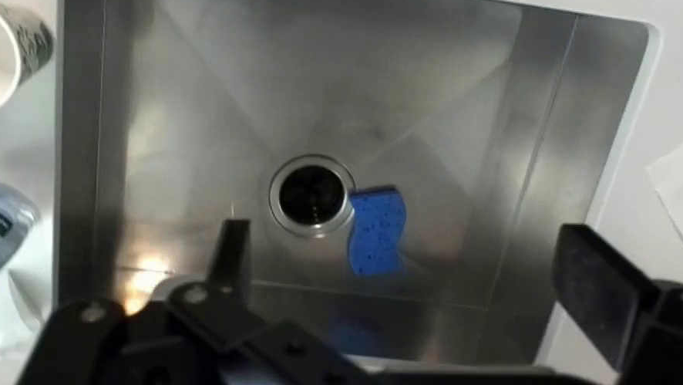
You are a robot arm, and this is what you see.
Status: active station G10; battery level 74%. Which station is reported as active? Station G10.
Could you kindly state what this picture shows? The picture shows a blue sponge lying next to the drain of a metal sink, with black gripper parts in the foreground.
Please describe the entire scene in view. The camera looks down into a rectangular stainless steel sink with a round drain, and a blue sponge with a wavy outline lies beside the drain. The sink is set in a white surface, with part of a patterned cup and other partly visible items at the left edge. Black gripper parts extend into the lower portion of the view.
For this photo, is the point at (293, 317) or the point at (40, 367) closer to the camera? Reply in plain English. It looks like the point at (40, 367) is nearer.
